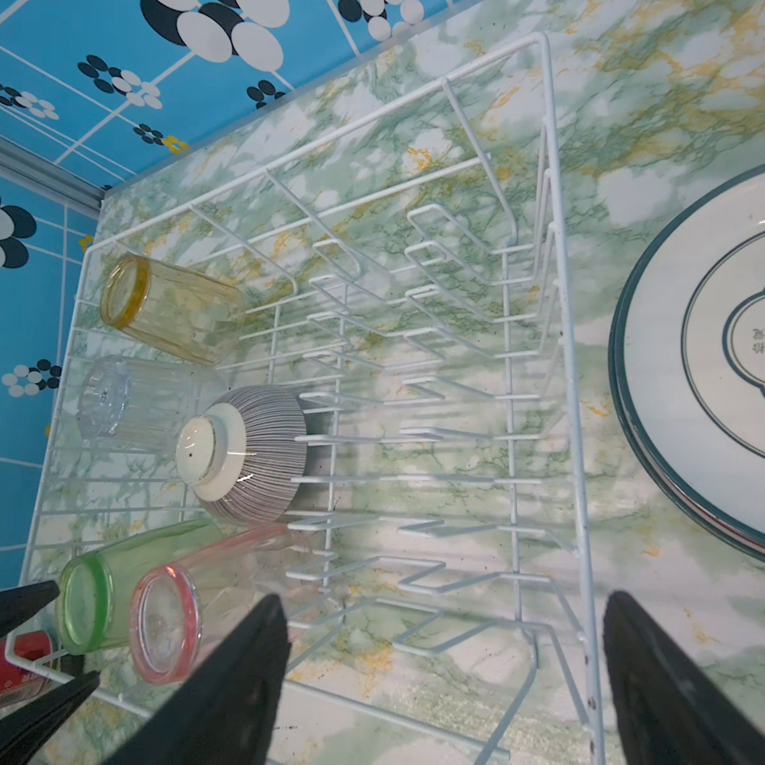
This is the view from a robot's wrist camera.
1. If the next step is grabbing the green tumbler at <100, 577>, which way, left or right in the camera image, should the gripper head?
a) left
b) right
a)
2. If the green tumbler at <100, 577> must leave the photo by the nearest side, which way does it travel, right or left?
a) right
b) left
b)
